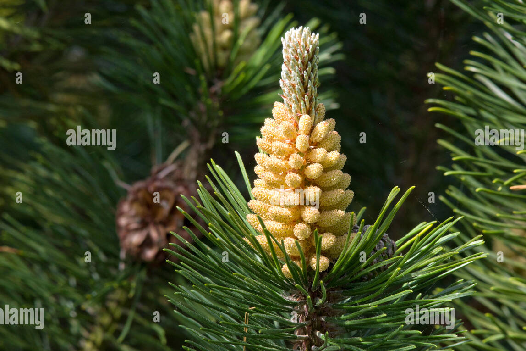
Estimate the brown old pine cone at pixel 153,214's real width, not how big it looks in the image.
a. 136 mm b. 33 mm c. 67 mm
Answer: b.
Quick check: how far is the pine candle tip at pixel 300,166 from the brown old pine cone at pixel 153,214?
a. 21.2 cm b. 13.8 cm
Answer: b.
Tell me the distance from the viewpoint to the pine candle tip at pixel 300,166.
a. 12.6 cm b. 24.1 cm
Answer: b.
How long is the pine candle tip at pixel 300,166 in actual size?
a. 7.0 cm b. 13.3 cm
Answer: a.
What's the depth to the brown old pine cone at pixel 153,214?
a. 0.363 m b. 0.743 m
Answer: a.
